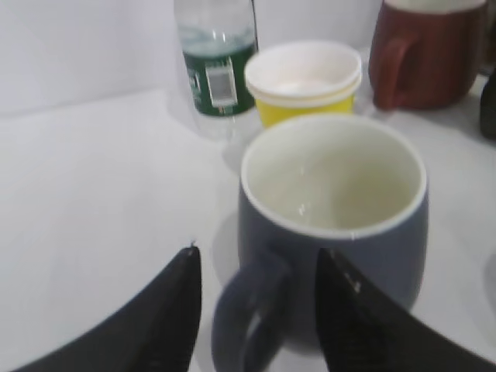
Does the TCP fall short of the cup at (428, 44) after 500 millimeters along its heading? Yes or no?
no

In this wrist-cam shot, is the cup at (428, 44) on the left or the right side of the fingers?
right

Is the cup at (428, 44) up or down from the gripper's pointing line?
up

